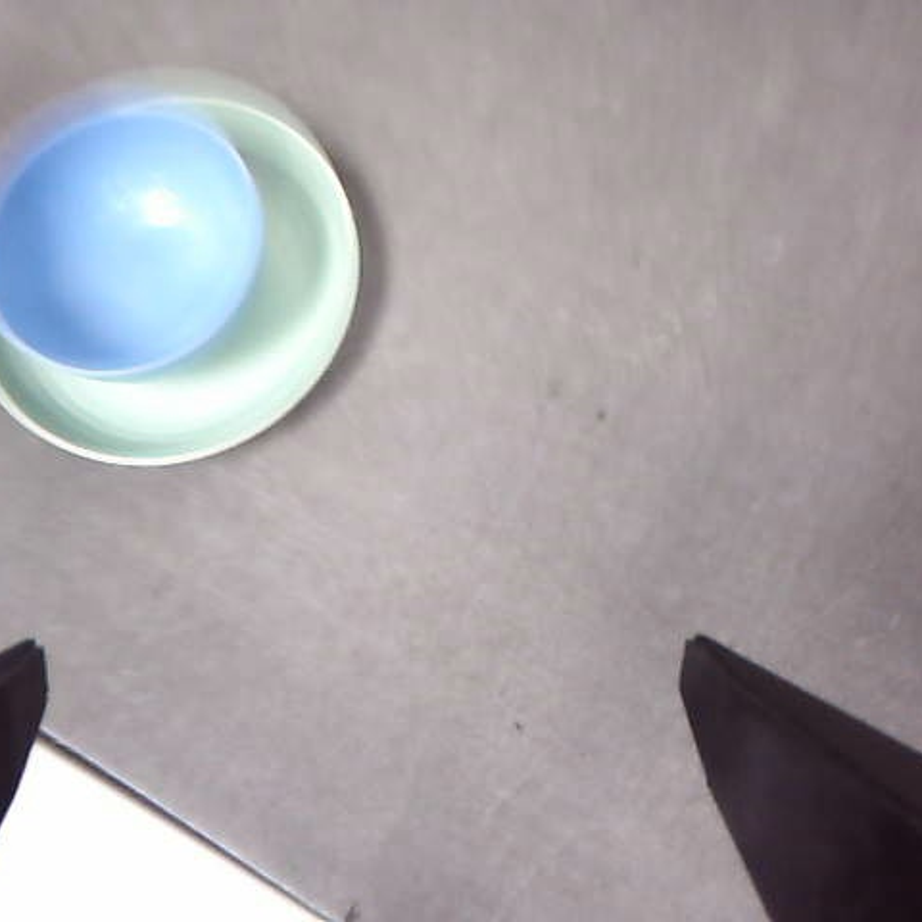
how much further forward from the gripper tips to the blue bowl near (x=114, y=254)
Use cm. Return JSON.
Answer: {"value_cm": 35.4}
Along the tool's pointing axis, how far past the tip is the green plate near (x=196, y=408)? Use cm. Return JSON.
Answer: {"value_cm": 31.2}
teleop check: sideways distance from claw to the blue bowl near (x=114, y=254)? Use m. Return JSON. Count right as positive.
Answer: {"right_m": -0.129}
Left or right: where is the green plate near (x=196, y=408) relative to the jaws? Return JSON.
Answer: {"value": "left"}
